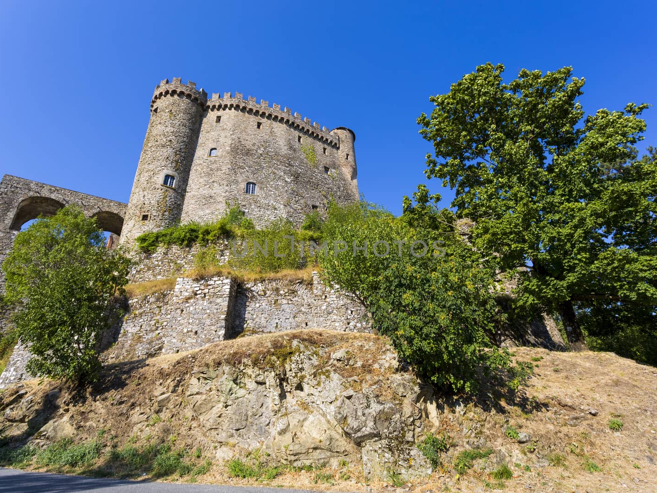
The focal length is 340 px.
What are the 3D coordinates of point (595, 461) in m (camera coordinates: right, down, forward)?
(6.64, 5.34, 8.15)

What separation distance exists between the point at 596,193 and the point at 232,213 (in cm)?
2206

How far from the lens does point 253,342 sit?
12.5 m

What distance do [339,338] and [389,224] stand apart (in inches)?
248

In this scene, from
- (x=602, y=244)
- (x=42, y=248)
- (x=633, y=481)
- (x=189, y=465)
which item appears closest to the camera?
(x=633, y=481)

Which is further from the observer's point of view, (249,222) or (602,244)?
(249,222)

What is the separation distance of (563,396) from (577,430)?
1.08 m

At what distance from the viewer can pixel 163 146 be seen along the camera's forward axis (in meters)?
28.1

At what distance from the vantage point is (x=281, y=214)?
1112 inches

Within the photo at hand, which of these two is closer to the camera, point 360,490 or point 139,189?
point 360,490

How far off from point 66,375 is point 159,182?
58.2ft

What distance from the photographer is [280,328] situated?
1655 centimetres

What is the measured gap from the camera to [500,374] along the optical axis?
10.8 m

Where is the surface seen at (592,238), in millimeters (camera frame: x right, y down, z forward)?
(9448, -278, 11748)

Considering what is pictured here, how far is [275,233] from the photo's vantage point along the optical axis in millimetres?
22651

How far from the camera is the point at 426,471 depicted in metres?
8.50

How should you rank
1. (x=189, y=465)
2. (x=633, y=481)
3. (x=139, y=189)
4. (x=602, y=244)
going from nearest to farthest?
(x=633, y=481)
(x=189, y=465)
(x=602, y=244)
(x=139, y=189)

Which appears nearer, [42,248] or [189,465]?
[189,465]

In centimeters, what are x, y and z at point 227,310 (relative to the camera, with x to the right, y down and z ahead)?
(-481, 304, 1610)

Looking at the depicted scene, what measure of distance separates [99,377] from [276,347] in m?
7.06

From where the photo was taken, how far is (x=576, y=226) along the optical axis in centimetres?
1127

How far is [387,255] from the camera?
12.5m

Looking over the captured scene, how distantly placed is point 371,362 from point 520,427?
14.5ft
